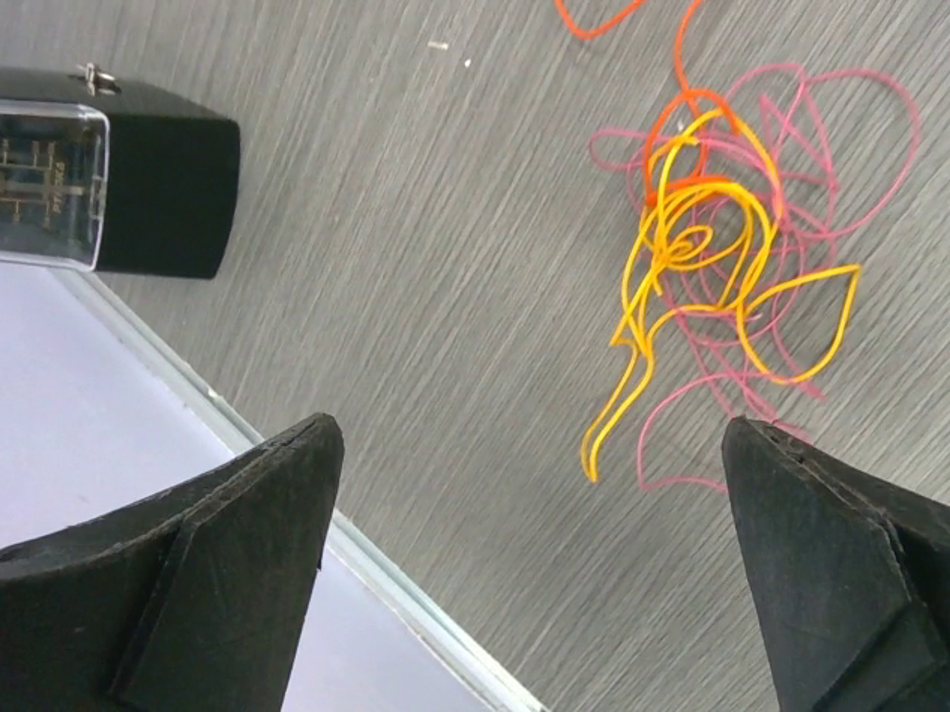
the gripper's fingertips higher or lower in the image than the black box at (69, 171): Lower.
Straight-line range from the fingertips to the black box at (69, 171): 0.285 m.
